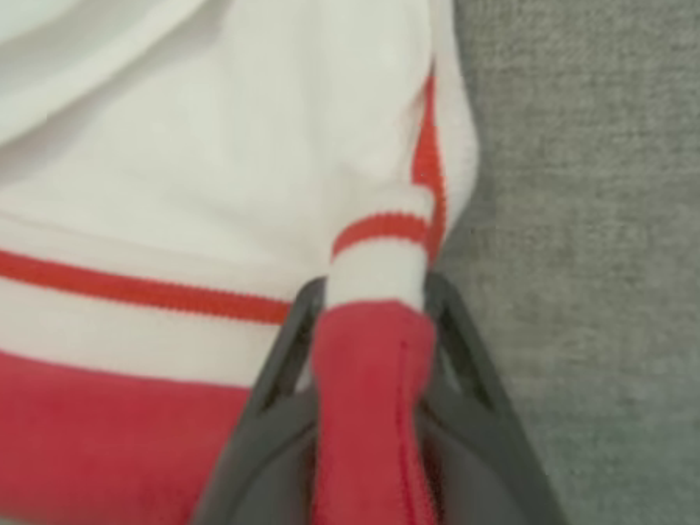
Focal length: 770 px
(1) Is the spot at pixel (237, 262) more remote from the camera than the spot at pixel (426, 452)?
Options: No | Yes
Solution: Yes
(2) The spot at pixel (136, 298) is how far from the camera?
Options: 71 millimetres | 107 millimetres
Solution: 107 millimetres
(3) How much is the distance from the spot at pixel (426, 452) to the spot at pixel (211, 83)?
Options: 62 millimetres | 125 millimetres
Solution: 62 millimetres
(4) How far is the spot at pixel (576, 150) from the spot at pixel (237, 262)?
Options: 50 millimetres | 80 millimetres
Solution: 50 millimetres
